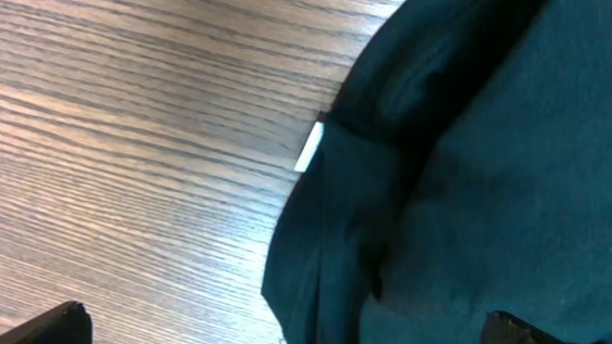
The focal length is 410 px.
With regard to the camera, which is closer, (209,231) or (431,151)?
(431,151)

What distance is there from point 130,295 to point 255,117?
0.470 feet

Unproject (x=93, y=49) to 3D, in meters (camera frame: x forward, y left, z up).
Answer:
(0.184, 0.098, 0.056)

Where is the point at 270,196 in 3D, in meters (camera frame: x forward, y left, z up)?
(0.204, 0.018, -0.012)

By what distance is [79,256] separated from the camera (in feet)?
0.773

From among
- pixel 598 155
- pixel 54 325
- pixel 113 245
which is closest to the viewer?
pixel 54 325

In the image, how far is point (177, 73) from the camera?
0.184 m

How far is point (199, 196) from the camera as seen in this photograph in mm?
209

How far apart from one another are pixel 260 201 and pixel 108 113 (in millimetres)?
86

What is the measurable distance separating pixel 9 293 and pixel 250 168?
195 mm

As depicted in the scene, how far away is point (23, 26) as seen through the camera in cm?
18.3

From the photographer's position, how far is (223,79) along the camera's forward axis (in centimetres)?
18.3

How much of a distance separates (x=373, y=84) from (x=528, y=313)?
0.132 metres

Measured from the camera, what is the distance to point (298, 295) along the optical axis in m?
0.220

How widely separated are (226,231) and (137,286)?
0.074m

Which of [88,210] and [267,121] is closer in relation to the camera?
[267,121]

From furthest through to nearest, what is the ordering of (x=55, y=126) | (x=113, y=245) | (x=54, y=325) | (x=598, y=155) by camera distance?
(x=113, y=245)
(x=55, y=126)
(x=598, y=155)
(x=54, y=325)

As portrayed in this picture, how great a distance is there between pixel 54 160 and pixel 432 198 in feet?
0.634

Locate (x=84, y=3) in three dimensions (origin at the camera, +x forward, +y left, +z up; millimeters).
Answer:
(176, 98, 75)

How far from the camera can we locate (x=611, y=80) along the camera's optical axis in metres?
0.157

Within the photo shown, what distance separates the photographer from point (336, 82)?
178 mm

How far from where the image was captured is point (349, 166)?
0.189m
